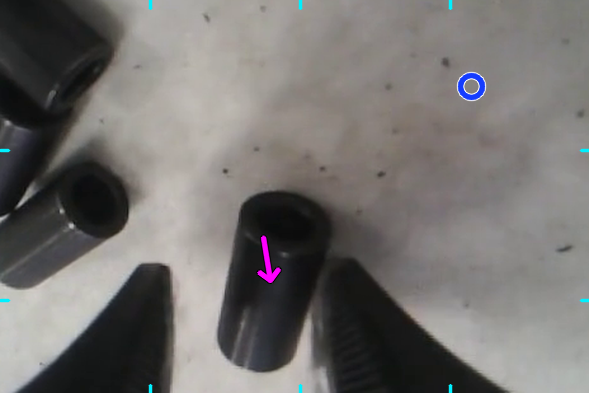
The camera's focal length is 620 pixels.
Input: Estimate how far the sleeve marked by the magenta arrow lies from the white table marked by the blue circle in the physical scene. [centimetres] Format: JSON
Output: {"value_cm": 4.9}
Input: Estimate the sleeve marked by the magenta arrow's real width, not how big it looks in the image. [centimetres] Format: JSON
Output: {"value_cm": 1.8}
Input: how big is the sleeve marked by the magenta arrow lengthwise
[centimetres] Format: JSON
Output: {"value_cm": 3.7}
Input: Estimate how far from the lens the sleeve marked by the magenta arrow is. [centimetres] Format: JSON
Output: {"value_cm": 11.5}
